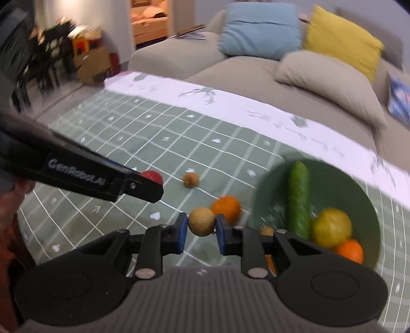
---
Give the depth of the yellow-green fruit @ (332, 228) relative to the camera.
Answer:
Approx. 8in.
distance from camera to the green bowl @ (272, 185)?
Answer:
Approx. 10in.
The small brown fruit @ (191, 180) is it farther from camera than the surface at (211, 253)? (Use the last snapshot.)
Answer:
Yes.
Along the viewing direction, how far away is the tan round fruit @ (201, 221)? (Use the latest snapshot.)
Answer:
Approx. 5in.
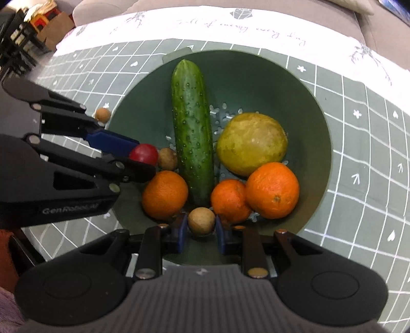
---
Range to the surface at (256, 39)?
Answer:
Approx. 10in.
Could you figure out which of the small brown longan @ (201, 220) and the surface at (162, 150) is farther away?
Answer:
The surface at (162, 150).
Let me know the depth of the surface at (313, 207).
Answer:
Approx. 5in.
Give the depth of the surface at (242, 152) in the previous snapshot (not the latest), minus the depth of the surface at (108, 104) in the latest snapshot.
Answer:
3in.
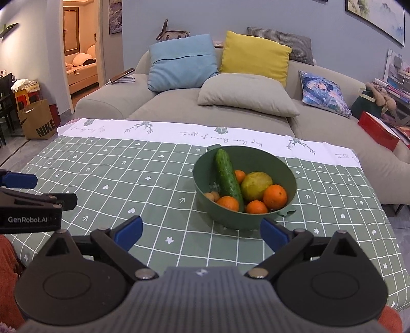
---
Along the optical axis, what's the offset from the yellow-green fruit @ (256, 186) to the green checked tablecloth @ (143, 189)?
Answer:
Approx. 2in.
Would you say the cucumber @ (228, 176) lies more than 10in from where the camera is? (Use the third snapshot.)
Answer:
Yes.
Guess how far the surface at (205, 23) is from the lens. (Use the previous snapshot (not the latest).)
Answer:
Approx. 12in.
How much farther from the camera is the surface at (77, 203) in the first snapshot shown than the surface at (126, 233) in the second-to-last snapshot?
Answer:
8in.
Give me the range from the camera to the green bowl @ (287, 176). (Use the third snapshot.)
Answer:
Approx. 14in.
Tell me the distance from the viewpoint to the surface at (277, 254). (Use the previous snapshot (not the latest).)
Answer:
Approx. 3in.
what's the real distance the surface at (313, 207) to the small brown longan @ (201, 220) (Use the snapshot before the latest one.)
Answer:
Approx. 3in.
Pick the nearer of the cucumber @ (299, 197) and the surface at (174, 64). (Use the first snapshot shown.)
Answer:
The cucumber @ (299, 197).
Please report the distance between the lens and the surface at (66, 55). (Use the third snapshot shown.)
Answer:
Approx. 126in.
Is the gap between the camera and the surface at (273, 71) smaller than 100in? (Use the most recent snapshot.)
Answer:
Yes.
